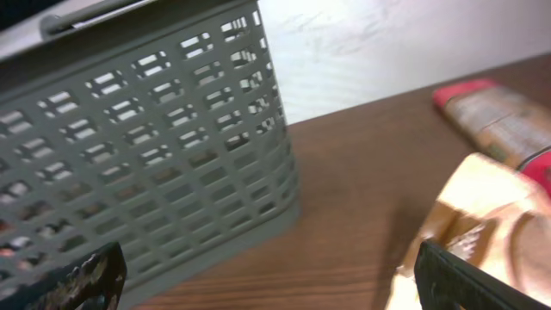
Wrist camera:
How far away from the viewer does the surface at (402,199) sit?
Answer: Looks like 13 in.
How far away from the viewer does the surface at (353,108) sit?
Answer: Looks like 23 in.
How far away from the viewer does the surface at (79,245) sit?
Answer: Looks like 10 in.
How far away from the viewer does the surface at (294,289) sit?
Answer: Looks like 11 in.
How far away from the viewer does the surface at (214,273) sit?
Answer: Looks like 13 in.
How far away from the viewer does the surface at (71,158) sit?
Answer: Looks like 9 in.
